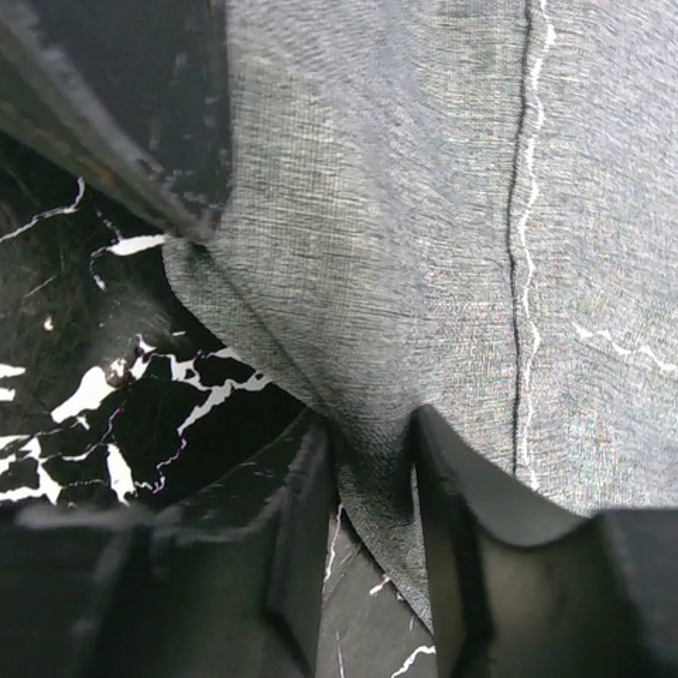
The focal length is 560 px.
jaw tip to the cloth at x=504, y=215 distance (cm): 8
